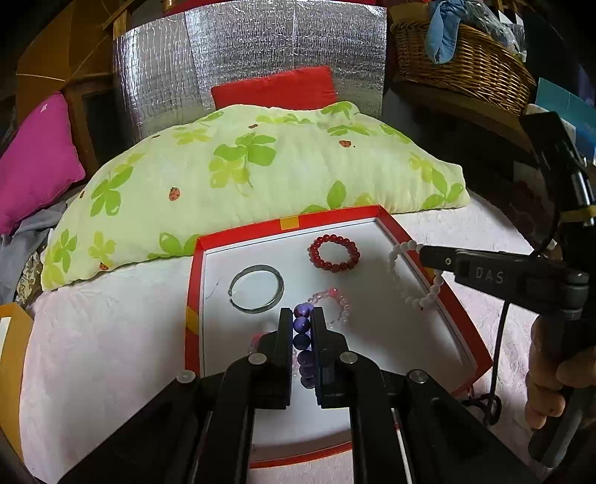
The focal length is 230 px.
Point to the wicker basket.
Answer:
[462,60]

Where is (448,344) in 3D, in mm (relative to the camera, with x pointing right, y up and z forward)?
(158, -92, 189)

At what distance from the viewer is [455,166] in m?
0.36

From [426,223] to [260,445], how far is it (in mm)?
386

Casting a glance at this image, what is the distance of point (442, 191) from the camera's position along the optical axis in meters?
0.34

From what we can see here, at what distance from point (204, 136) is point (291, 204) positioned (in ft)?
0.68

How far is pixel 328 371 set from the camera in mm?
73

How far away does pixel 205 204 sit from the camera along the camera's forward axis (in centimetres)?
27.8

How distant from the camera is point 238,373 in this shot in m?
0.07

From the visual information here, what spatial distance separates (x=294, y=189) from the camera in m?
0.30

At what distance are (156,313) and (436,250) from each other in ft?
0.99

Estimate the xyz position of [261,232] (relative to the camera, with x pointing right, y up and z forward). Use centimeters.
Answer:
(-4.9, 3.1, 30.4)

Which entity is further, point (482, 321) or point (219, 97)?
point (219, 97)

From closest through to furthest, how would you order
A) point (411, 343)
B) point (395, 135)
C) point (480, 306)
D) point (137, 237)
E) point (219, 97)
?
point (411, 343) < point (480, 306) < point (137, 237) < point (395, 135) < point (219, 97)

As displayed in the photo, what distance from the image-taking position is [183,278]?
0.901ft

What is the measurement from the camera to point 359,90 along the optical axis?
0.67m

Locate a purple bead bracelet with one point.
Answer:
(304, 343)

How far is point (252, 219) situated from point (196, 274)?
10.2 centimetres

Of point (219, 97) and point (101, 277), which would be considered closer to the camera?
point (101, 277)
